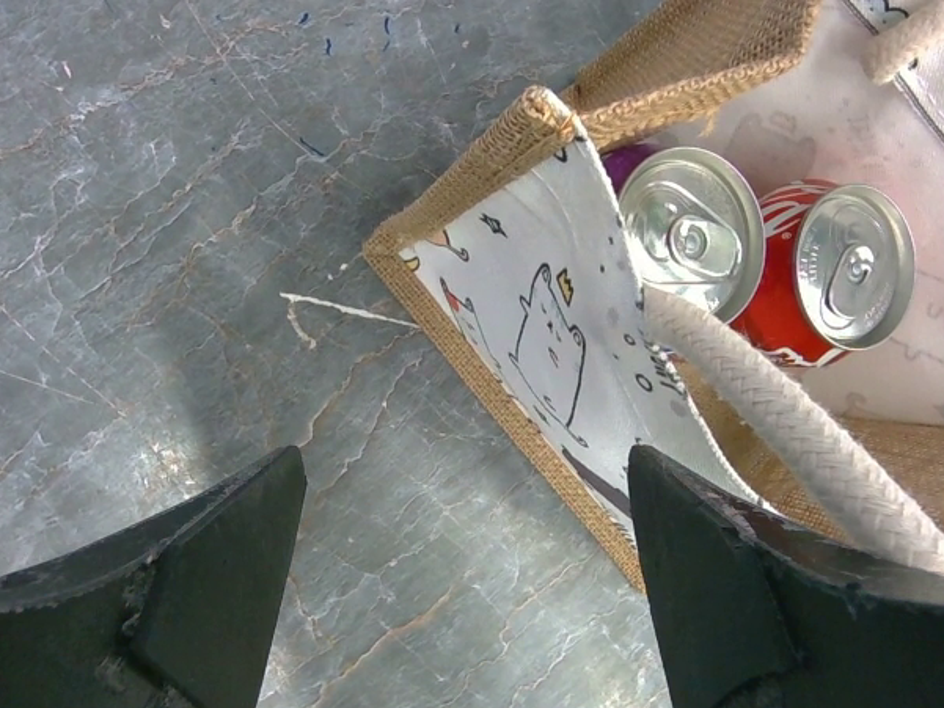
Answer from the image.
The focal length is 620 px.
Q: Is the red Coca-Cola can at <833, 294> sitting left or right of the fingertips?
A: right
Q: Is the bag at <504, 259> sitting left or right of the fingertips?
A: right
Q: depth of the bag at <504, 259>
Report lengths in cm. Leave out the unit.
A: 17.2
